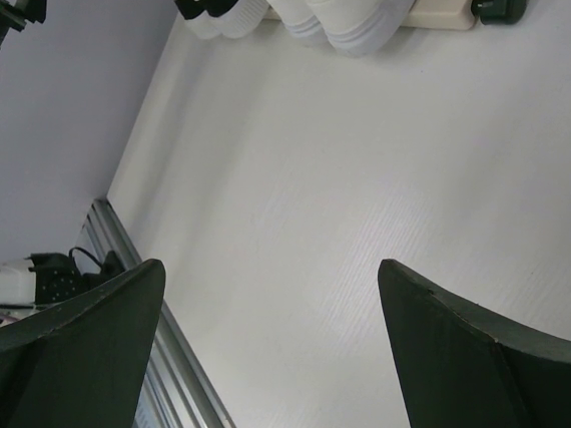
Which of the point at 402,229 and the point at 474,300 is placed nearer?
the point at 474,300

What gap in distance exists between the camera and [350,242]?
370 millimetres

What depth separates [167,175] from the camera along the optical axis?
0.667 metres

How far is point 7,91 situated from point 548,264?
0.877m

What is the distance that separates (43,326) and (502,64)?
0.339 metres

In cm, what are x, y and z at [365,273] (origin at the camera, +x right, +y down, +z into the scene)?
(7.1, 5.3, 35.2)

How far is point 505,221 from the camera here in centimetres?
27.8

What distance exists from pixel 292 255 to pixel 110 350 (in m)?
0.325

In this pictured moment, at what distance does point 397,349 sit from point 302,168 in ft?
1.058

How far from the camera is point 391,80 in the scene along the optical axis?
14.66 inches

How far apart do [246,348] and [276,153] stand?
228mm

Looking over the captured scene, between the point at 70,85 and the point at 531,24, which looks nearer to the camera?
the point at 531,24

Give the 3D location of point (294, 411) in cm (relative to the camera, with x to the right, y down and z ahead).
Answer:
(0.8, 19.2, 37.9)

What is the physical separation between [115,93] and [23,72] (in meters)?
0.167

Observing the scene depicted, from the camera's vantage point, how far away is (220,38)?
62.7 centimetres

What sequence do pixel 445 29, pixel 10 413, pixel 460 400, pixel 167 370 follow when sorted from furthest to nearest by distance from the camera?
pixel 167 370 > pixel 445 29 > pixel 460 400 > pixel 10 413

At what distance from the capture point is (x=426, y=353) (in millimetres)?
104

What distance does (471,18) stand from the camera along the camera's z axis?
31.5 centimetres

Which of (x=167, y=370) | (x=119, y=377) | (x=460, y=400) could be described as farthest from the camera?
(x=167, y=370)

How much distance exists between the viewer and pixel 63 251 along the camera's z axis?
92.4 cm

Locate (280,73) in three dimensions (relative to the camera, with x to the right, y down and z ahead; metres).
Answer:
(-0.006, -0.177, 0.496)

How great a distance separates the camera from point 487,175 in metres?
0.293

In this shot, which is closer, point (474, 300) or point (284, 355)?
point (474, 300)
